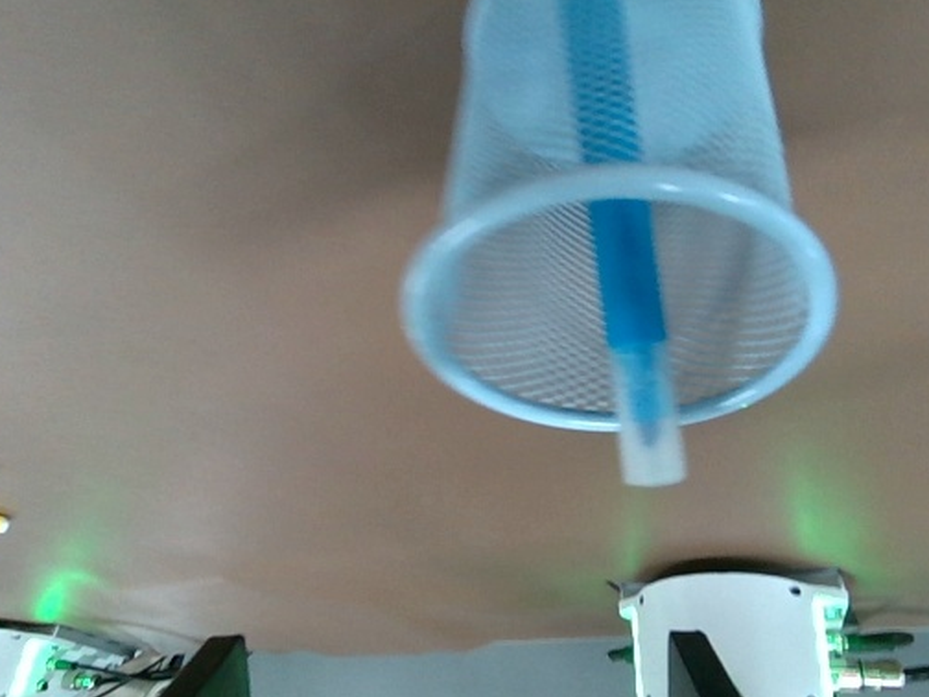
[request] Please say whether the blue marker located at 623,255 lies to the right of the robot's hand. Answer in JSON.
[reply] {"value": true}
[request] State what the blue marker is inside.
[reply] a light blue mesh cup
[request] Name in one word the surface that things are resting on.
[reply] table
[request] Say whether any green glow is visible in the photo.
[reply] yes
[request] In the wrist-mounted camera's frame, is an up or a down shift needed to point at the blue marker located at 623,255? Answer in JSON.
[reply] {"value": "up"}
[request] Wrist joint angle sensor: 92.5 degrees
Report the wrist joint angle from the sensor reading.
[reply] The wrist joint angle is 92.5 degrees.
